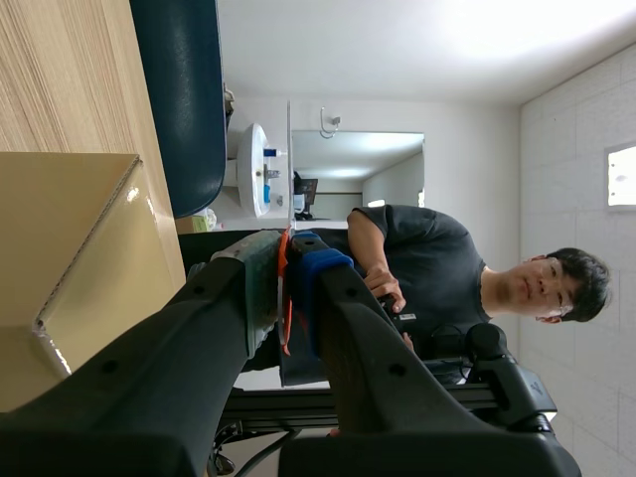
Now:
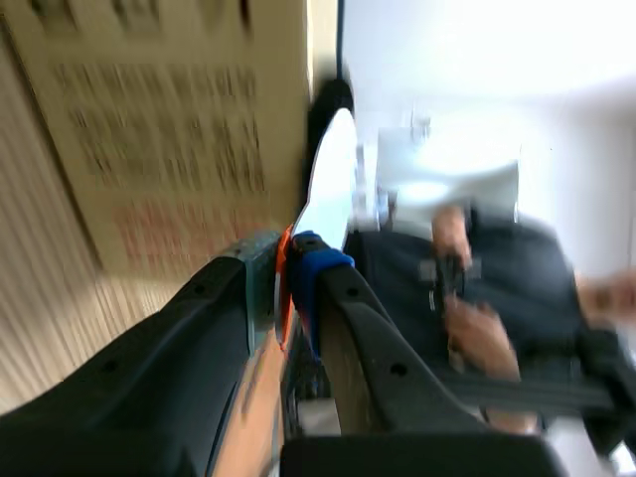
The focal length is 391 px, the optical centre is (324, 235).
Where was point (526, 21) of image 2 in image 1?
[416, 25]
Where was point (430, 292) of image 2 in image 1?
hidden
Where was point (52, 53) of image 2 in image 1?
out of view
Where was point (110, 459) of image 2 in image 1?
on the gripper
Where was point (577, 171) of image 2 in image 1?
[474, 156]
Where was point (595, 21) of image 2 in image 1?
[475, 26]
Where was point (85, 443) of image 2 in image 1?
on the gripper
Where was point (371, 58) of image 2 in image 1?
[273, 57]
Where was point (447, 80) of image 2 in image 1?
[351, 76]
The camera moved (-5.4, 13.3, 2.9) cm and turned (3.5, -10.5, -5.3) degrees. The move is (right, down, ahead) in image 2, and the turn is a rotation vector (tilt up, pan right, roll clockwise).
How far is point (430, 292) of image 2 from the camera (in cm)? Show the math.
Same point in image 1: hidden, so can't triangulate
Depth: about 92.5 cm
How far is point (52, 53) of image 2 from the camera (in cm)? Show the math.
Same point in image 1: out of view, so can't triangulate
Depth: about 12.8 cm
